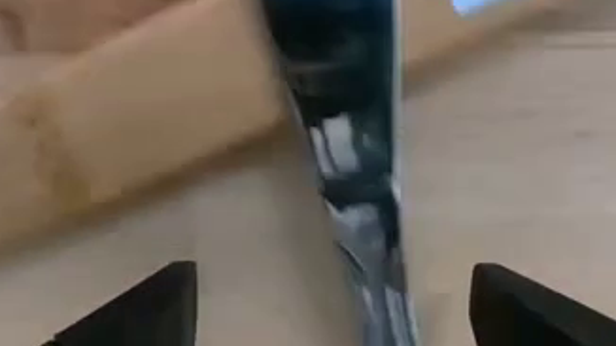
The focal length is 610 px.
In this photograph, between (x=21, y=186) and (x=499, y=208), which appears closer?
(x=21, y=186)

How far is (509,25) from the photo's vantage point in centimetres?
9.7

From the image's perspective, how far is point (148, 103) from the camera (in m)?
0.09

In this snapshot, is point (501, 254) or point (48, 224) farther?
point (501, 254)

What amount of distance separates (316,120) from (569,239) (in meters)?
0.06

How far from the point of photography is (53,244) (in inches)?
4.06

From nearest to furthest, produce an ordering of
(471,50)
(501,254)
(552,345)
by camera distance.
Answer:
(552,345) < (471,50) < (501,254)

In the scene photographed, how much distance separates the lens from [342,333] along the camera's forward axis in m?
0.12

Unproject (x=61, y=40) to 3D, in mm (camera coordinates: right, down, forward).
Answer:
(-36, -19, 87)

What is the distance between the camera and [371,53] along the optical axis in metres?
0.09

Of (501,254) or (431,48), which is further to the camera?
(501,254)

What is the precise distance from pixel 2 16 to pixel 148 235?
42mm

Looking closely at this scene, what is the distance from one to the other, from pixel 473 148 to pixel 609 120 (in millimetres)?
24

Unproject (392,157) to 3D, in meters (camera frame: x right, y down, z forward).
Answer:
(0.013, -0.002, 0.095)

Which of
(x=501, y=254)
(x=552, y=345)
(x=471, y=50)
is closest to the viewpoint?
(x=552, y=345)

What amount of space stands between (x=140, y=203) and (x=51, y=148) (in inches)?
0.71

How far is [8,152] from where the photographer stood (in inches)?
3.53

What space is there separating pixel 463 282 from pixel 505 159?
0.087 ft

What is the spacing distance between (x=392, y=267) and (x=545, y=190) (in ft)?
0.11

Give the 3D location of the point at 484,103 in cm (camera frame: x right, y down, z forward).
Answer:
(2.9, -1.2, 10.4)

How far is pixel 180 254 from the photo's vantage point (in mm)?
108

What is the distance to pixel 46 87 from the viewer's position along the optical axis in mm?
86

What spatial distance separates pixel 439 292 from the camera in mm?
121
